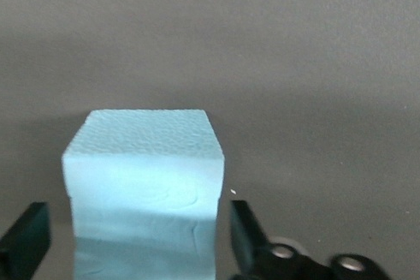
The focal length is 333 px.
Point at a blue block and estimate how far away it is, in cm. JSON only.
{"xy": [143, 197], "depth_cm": 12.5}
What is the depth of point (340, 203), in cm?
18.8
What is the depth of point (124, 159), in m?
0.122
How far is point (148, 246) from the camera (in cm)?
13.1
